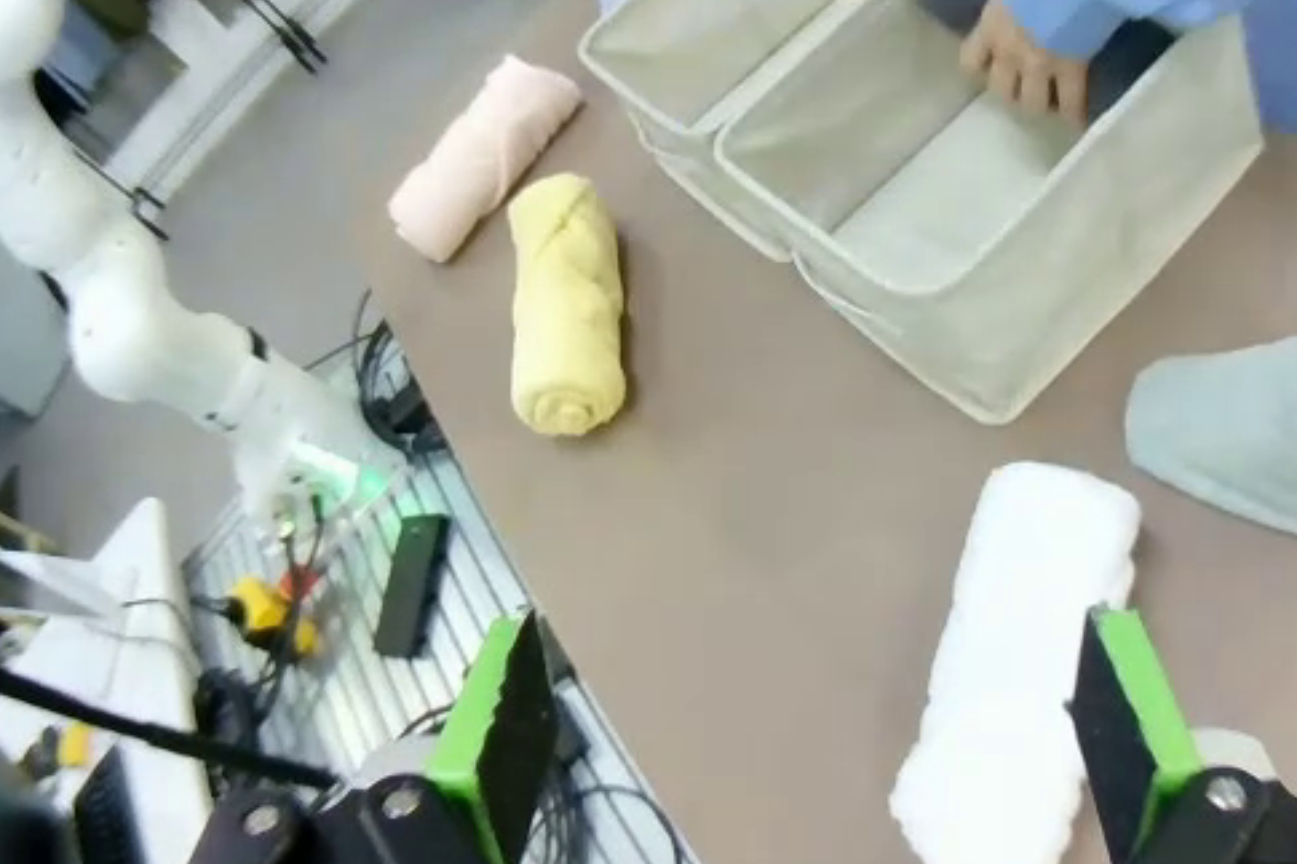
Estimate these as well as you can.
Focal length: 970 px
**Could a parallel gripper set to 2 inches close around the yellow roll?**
No

